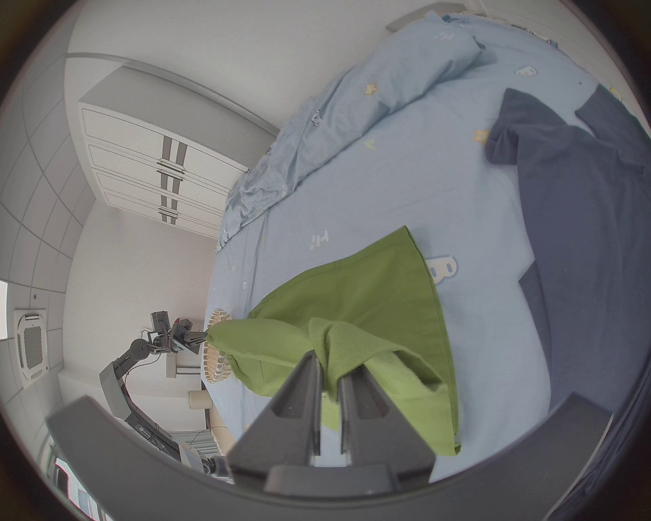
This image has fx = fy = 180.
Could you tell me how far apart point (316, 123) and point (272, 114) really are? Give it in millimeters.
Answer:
Approximately 1173 mm
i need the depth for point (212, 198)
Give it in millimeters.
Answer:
Approximately 1426 mm
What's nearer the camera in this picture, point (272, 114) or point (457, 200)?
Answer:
Point (457, 200)
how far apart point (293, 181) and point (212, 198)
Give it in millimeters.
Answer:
Approximately 1378 mm
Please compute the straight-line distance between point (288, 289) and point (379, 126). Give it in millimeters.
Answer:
Approximately 413 mm
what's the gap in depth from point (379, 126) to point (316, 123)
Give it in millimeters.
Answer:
Approximately 94 mm
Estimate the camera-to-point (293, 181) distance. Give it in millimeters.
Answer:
Approximately 502 mm
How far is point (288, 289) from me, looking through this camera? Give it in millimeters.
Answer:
Approximately 361 mm
